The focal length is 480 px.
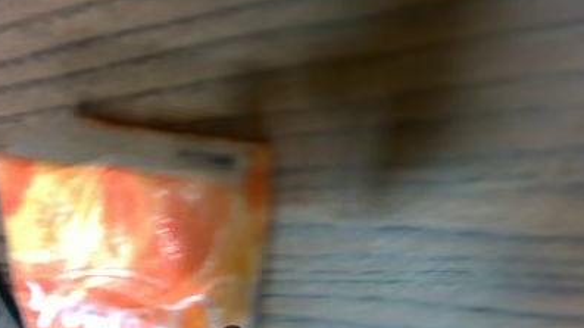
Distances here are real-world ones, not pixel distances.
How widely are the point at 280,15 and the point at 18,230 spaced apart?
68 millimetres

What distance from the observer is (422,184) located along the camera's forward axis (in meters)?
0.11

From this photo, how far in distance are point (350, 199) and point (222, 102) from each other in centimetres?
3.7

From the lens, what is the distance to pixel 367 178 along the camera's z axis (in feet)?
0.36

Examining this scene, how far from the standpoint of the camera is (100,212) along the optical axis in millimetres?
93

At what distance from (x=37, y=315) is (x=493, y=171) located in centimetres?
10.3

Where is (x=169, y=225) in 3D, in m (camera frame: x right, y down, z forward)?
(-0.023, 0.012, 0.092)

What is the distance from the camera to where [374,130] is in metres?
0.10

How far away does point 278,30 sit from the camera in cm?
9.9

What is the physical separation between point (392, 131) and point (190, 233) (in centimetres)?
4.7

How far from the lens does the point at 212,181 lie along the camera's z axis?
3.60 inches

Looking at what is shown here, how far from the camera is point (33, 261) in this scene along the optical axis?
0.320 feet

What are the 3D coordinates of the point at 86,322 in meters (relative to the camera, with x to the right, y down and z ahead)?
(-0.044, 0.034, 0.102)

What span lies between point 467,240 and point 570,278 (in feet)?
0.08

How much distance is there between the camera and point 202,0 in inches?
3.93

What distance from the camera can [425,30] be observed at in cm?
9.3

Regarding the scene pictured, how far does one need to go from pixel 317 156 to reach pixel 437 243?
35mm

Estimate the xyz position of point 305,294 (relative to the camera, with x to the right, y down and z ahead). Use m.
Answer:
(0.004, 0.035, 0.126)
